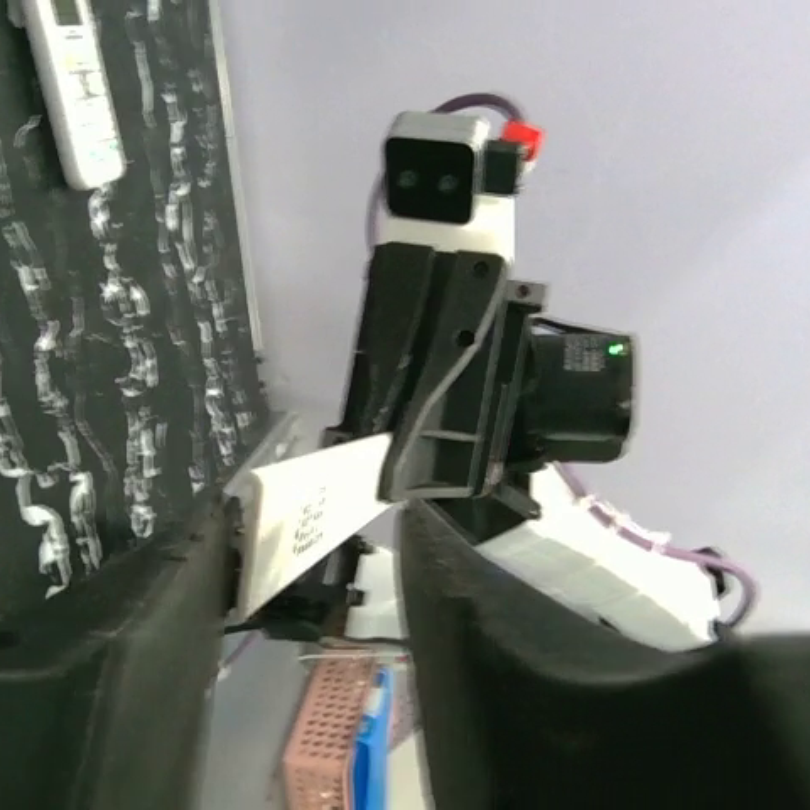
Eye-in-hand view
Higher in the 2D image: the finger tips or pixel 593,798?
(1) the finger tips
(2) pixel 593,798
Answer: (1) the finger tips
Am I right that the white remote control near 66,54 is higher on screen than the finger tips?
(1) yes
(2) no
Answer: (1) yes
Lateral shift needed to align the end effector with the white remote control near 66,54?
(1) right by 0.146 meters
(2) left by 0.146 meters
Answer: (2) left by 0.146 meters
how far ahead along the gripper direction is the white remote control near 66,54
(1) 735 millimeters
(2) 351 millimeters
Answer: (2) 351 millimeters
